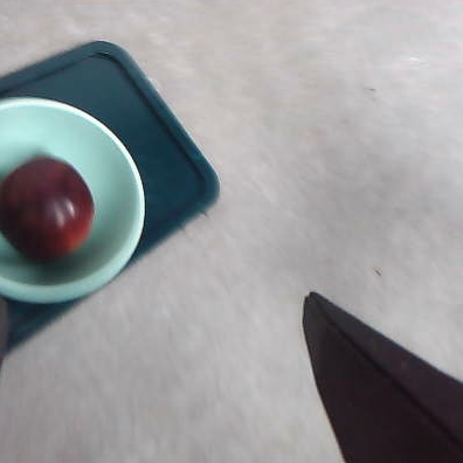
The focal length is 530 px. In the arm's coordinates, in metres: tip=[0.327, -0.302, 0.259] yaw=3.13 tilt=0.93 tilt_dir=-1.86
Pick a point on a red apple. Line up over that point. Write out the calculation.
Red apple: at (43, 202)
Where the gripper would land: (24, 420)
Offset right in the picture ≈ -0.011 m, after correcting for the viewing angle (in raw pixels, the point is right of the landing spot)
Offset up in the picture ≈ 0.108 m
Picture right, in the arm's axes = (cos(yaw), sin(yaw)) = (cos(3.13), sin(3.13)) = (-1.000, 0.012)
Picture up, in the arm's axes = (-sin(yaw), cos(yaw)) = (-0.012, -1.000)
Move = offset right · picture right + offset up · picture up = -0.011 · (-1.000, 0.012) + 0.108 · (-0.012, -1.000) = (0.010, -0.108) m
Goal = tip + move = (0.327, -0.302) + (0.010, -0.108) = (0.337, -0.410) m
Length of the move = √(0.010² + (-0.108)²) = 0.108 m
Lined up already (within 0.02 m)? 0.108 ≥ 0.02, so no
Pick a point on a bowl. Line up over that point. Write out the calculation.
Bowl: at (4, 132)
Where the gripper would land: (24, 420)
Offset right in the picture ≈ -0.039 m
Offset up in the picture ≈ 0.160 m
Picture right, in the arm's axes = (cos(yaw), sin(yaw)) = (cos(3.13), sin(3.13)) = (-1.000, 0.012)
Picture up, in the arm's axes = (-sin(yaw), cos(yaw)) = (-0.012, -1.000)
Move = offset right · picture right + offset up · picture up = -0.039 · (-1.000, 0.012) + 0.160 · (-0.012, -1.000) = (0.037, -0.160) m
Goal = tip + move = (0.327, -0.302) + (0.037, -0.160) = (0.364, -0.462) m
Length of the move = √(0.037² + (-0.160)²) = 0.164 m
Lined up already (within 0.02 m)? 0.164 ≥ 0.02, so no
